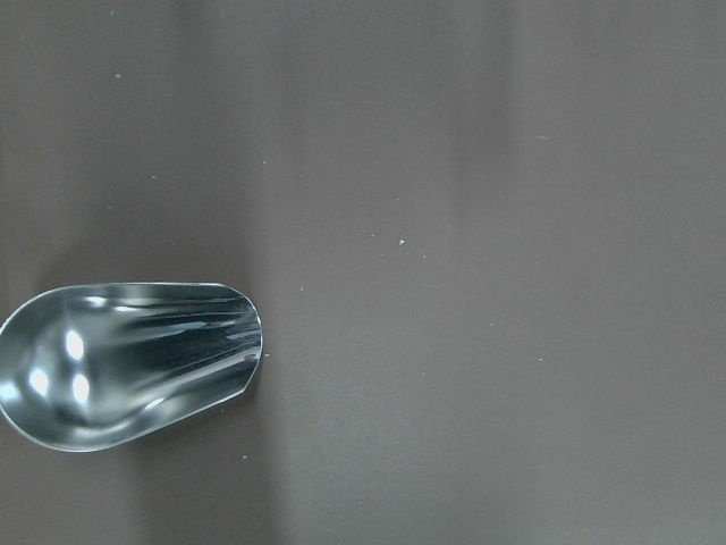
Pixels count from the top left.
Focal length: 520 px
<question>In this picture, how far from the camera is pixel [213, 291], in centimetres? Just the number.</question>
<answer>32</answer>
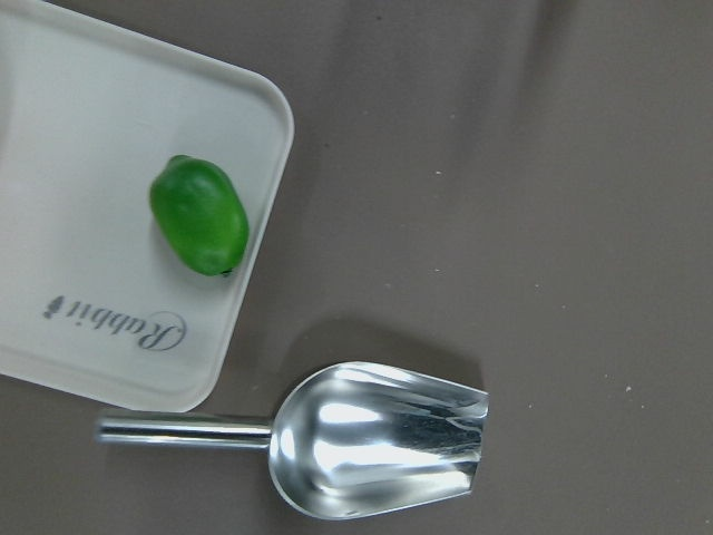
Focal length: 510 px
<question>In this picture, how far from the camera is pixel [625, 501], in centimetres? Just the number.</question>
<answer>37</answer>
